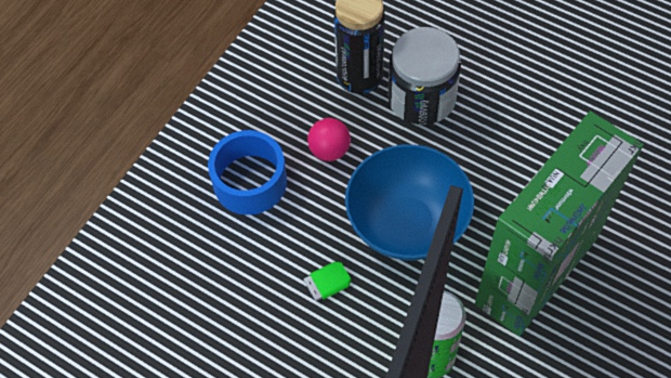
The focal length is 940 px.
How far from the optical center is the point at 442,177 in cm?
113.6

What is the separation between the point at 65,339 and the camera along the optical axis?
107.7 cm

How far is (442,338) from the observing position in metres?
0.929

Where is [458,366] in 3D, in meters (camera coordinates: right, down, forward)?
(0.137, 0.198, 1.050)

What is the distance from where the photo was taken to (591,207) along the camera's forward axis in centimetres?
89.7

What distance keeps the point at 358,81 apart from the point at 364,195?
0.158 meters

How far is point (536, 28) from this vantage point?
1.272 metres

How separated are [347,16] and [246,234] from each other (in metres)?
0.285

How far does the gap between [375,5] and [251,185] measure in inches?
10.43

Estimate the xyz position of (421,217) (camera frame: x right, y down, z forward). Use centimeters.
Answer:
(10.4, 3.4, 113.6)

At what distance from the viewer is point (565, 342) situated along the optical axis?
1.060 m

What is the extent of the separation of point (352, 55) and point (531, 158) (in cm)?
25.7

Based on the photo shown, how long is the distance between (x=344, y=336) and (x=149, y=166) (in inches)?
13.15

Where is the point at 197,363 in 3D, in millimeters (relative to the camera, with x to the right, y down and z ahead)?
(-156, 197, 1059)

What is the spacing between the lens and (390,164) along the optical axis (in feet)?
3.745

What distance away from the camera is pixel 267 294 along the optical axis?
1.098 metres

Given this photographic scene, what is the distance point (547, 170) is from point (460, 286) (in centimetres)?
22.9

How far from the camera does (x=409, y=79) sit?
1127 mm
